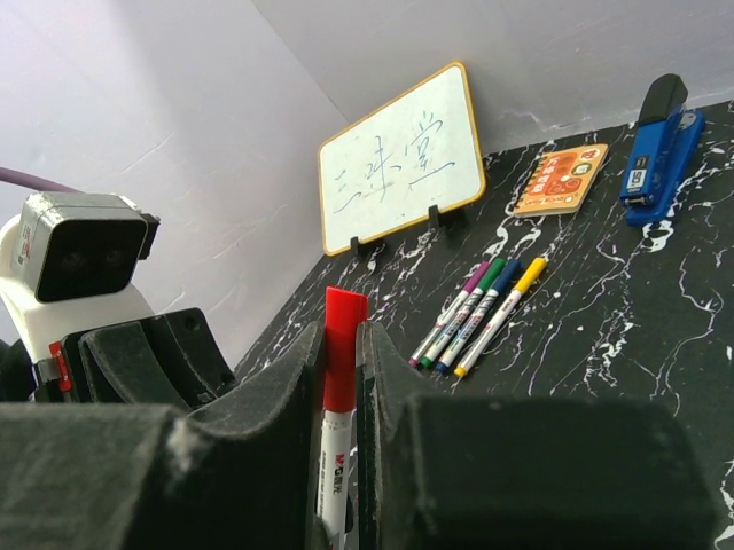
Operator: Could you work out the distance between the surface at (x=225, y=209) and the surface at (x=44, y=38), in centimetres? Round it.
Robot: 33
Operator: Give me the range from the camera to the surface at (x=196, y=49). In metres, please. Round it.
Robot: 0.72
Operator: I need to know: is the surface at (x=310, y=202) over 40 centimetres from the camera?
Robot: Yes
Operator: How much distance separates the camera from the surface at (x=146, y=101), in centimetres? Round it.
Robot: 69
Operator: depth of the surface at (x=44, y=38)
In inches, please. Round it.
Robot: 24
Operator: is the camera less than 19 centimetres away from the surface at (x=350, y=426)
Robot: Yes
